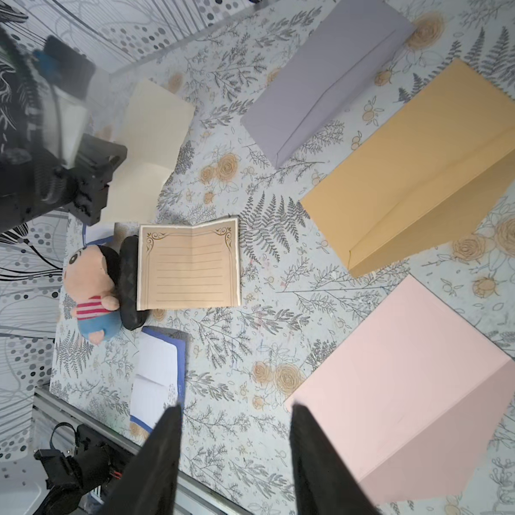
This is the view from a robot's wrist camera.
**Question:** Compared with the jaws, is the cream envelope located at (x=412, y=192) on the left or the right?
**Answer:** Right.

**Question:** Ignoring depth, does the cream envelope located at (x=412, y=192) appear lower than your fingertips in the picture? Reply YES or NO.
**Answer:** NO.

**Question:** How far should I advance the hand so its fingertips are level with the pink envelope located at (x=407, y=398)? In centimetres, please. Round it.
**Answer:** 16 centimetres.

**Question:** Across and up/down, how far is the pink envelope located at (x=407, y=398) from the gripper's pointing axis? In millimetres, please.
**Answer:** Right by 185 millimetres / down by 179 millimetres.

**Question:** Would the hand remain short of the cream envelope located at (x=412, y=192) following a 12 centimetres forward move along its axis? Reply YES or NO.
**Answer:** YES.

